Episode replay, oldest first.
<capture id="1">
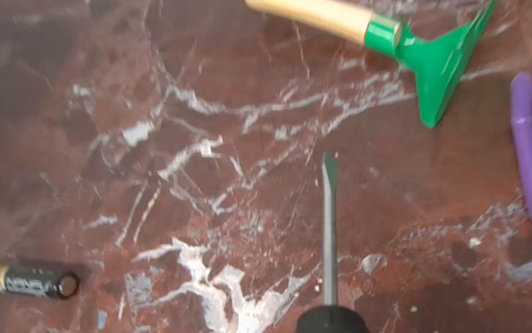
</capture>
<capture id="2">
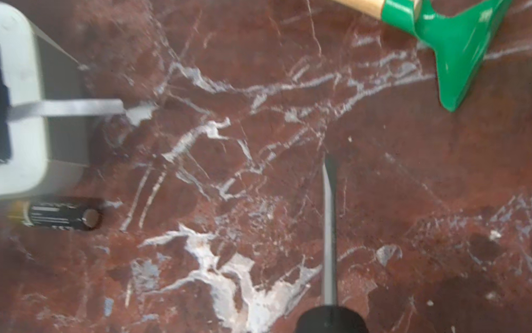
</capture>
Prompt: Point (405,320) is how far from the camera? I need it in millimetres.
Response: Looks like 142 millimeters.

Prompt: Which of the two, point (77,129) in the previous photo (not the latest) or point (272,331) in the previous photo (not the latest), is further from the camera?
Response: The more distant is point (77,129) in the previous photo (not the latest).

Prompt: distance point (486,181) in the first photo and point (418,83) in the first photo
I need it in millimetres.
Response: approx 64 millimeters

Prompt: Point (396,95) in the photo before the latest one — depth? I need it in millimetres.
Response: Point (396,95) in the photo before the latest one sits about 199 millimeters away.

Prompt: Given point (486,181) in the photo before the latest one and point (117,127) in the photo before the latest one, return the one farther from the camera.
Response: The more distant is point (117,127) in the photo before the latest one.

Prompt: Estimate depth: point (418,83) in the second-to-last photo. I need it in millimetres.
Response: Looks like 192 millimeters.

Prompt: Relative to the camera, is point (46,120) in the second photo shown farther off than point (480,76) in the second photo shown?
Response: Yes

